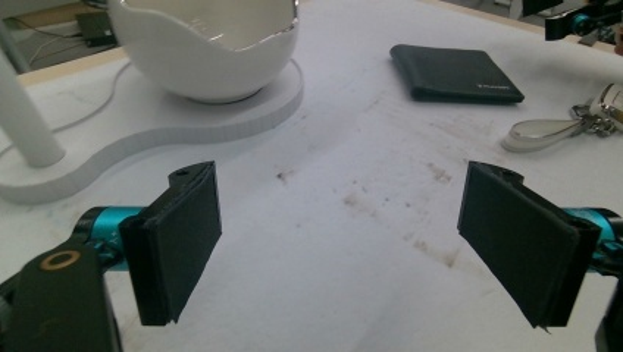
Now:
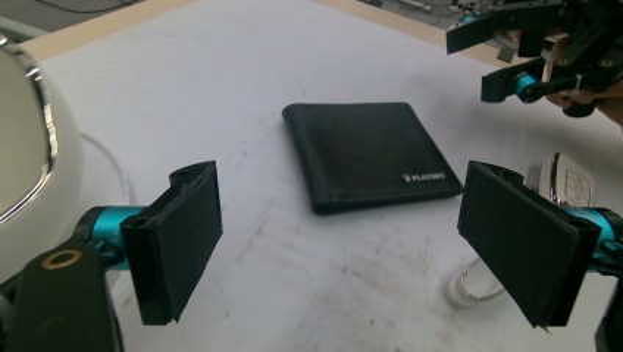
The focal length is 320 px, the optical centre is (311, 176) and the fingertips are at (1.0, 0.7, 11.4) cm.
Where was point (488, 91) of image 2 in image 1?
[551, 31]
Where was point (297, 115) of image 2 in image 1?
[401, 49]
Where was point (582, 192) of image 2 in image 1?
out of view
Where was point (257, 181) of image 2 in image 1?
[373, 82]
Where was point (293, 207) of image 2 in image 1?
[397, 96]
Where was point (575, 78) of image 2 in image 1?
[620, 13]
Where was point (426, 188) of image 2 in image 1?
[494, 92]
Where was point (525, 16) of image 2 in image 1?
out of view
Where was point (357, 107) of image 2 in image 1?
[445, 50]
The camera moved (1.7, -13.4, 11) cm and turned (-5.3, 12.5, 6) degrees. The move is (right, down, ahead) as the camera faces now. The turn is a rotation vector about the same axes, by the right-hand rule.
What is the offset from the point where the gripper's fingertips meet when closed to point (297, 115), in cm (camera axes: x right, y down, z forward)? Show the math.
Same point in image 1: (401, 49)
Lens distortion: small
Corrected for the turn = (401, 49) rotated by (5.3, -12.5, -6) degrees = (316, 13)
Disparity in y = 13 - 115 = -102 px
Pixels from centre = 13 - 176 = -163 px
Depth = (focal length * move down - pixels from centre * move ahead) / disparity = (320 * (-13.4) - (-163) * 11) / (-102) = (-4288 - (-1793)) / (-102) = -2495 / (-102) = 24.5 cm
Right of the camera = (x - centre x) * depth / focal length = (297 - 311) * 24.5 / 320 = -1.1 cm
Down from the camera = (y - centre y) * depth / focal length = (115 - 176) * 24.5 / 320 = -4.7 cm
From the fingertips = (right, down, depth) - fingertips = (-1.1, -4.7, 24.5) - (1.0, 0.7, 11.4) = (-2.1, -5.4, 13.1) cm
Between the fingers? no
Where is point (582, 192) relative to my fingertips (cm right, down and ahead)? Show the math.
Same point in image 1: out of view, so can't triangulate
Depth: about 22.9 cm
Right of the camera: about 19.6 cm
Down from the camera: about 1.2 cm
From the fingertips = (right, down, depth) - fingertips = (19.6, 1.2, 22.9) - (1.0, 0.7, 11.4) = (18.6, 0.5, 11.5) cm
Between the fingers? no
